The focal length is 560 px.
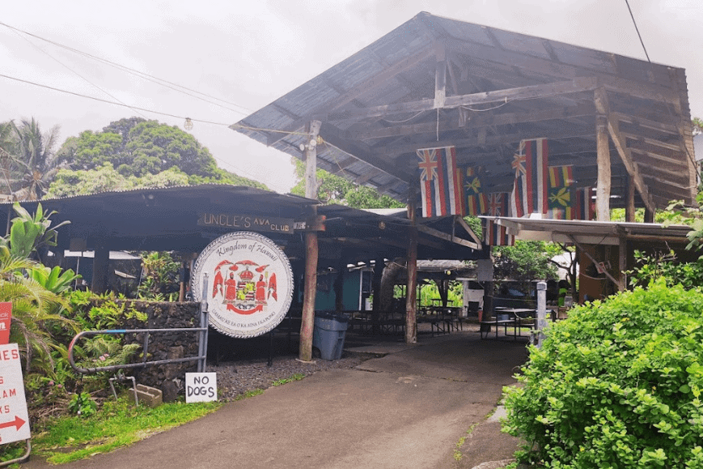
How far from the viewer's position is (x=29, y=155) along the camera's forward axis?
34743mm

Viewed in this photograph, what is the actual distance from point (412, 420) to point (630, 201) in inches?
362

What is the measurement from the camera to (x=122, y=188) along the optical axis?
82.1ft

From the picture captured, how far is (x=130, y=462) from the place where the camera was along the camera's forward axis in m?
5.69

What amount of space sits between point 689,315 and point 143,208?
10078 millimetres

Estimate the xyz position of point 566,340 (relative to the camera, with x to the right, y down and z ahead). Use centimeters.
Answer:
(161, 79, 417)

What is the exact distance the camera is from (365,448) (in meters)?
6.07

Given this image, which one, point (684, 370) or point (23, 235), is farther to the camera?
point (23, 235)

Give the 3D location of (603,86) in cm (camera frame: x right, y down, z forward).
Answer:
(422, -248, 934)

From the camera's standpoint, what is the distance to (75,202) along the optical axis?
34.0 ft

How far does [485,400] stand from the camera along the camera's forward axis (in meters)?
8.08

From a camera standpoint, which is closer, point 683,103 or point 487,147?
point 683,103

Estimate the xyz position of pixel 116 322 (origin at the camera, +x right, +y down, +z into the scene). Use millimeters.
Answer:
(-3389, 1274, 8132)

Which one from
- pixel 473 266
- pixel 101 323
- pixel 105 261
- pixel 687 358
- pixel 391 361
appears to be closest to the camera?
pixel 687 358

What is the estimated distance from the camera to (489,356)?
11.8m

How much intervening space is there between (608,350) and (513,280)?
23949mm

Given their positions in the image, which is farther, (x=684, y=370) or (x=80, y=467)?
(x=80, y=467)

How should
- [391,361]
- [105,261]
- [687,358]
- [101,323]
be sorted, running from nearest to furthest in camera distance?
[687,358], [101,323], [391,361], [105,261]

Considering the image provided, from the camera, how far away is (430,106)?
413 inches

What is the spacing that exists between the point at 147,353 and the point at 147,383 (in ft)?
1.46

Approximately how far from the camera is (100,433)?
653cm

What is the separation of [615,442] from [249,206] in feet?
27.7

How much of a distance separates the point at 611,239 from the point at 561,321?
4.23m
